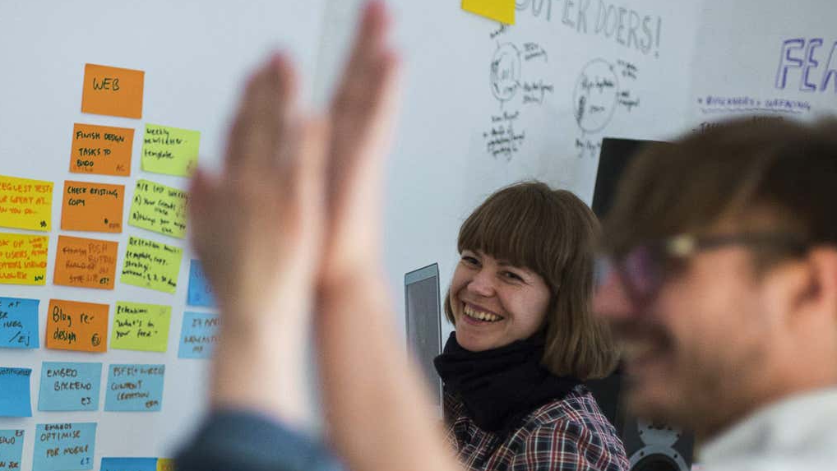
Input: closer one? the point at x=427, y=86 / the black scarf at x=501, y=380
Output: I'd say the black scarf at x=501, y=380.
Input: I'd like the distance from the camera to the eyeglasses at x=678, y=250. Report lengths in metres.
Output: I'd say 1.22 metres.
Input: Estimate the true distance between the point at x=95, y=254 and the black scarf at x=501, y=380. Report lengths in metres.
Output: Just about 0.60 metres.
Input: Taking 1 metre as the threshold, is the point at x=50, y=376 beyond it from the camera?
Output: Yes.
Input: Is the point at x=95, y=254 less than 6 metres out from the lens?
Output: Yes.
